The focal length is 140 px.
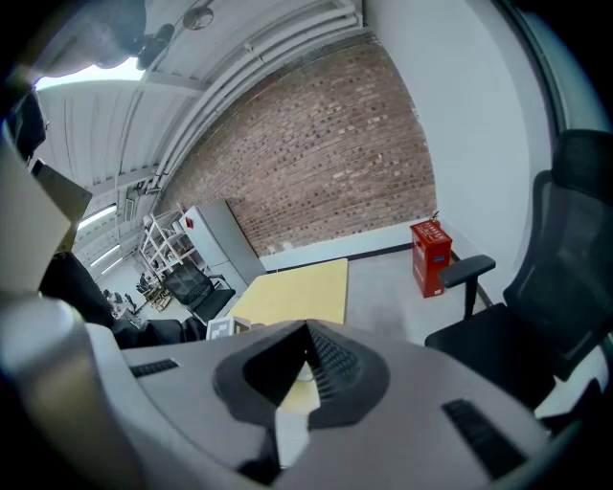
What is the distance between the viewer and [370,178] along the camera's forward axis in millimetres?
1365

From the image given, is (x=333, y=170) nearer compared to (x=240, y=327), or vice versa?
(x=240, y=327)

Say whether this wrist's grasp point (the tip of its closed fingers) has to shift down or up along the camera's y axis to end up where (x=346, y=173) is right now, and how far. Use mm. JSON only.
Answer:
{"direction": "up", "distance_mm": 840}

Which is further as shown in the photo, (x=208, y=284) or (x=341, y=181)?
(x=208, y=284)

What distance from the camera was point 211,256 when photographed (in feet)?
5.891

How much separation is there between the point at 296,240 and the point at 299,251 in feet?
0.542

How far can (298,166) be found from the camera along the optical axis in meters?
1.488

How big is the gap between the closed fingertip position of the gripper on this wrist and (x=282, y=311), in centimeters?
48.6

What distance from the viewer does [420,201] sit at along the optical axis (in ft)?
4.313

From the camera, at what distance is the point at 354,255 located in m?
1.853

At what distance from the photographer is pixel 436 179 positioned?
111.9cm

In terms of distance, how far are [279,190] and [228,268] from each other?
124.3 cm

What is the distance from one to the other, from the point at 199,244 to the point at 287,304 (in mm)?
1844

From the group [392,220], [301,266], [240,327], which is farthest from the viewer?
[301,266]

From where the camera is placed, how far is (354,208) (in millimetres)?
1571

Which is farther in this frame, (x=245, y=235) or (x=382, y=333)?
(x=245, y=235)

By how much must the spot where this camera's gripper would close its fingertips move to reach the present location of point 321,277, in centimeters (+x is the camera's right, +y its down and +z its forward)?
(6.7, 7.8, 52.9)

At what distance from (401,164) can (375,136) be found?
380 millimetres

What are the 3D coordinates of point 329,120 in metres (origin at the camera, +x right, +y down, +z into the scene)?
(0.213, -1.284, 1.165)

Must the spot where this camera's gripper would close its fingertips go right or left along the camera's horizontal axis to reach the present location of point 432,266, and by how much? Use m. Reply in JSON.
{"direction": "right", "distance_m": 0.880}

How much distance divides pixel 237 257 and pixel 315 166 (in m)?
1.562

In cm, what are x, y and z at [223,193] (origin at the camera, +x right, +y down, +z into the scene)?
(-125.6, -80.9, 191.0)

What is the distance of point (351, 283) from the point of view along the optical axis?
1.528 metres

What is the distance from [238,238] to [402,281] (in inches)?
84.61

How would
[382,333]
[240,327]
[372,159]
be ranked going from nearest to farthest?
1. [240,327]
2. [382,333]
3. [372,159]

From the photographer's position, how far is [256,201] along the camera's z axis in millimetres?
1844

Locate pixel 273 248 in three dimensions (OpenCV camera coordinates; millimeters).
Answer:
(-526, 8, 2177)
